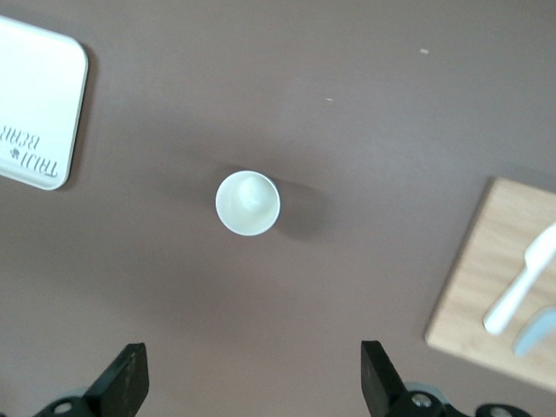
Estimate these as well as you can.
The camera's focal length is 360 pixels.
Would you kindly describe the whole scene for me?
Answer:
The photo looks down on a plain grayish-brown surface with a round white container near the middle. A pale, round-cornered item with dark lettering is partly visible at the upper left, and a light wooden board holding two pale utensils is partly visible at the right. Two black gripper fingers reach in from the bottom edge.
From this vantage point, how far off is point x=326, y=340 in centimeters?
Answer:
52.0 centimeters.
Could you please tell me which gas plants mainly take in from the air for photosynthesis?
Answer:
Plants mainly take in carbon dioxide from the air for photosynthesis.
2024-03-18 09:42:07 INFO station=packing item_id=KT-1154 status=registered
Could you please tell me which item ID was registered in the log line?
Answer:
The registered item ID is KT-1154.
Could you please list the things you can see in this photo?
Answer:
I can see a round white cup or bowl, part of a pale tray-like item with lettering, a wooden board with two pale utensils on it, and two black gripper fingers.
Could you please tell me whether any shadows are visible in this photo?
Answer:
Yes, there are shadows.
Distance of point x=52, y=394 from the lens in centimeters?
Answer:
Roughly 61.0 centimeters from the viewpoint.
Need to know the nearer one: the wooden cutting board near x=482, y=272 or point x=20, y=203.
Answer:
The nearer one is the wooden cutting board near x=482, y=272.
